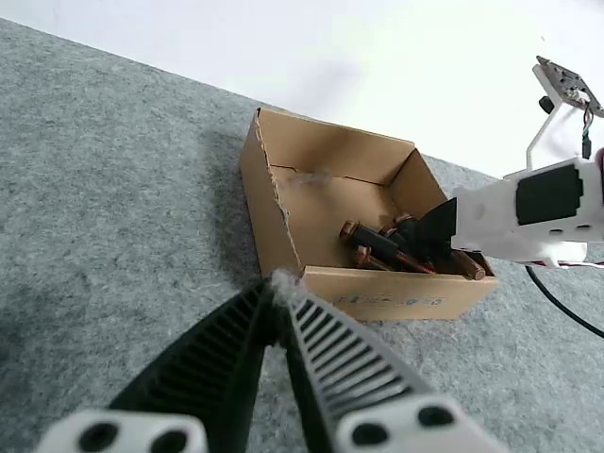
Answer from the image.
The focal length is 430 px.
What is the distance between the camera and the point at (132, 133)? 31.7 centimeters
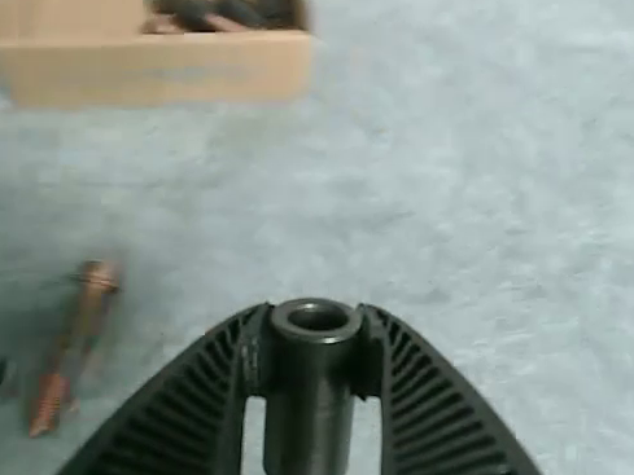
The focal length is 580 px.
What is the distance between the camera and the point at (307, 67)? 31.0 centimeters
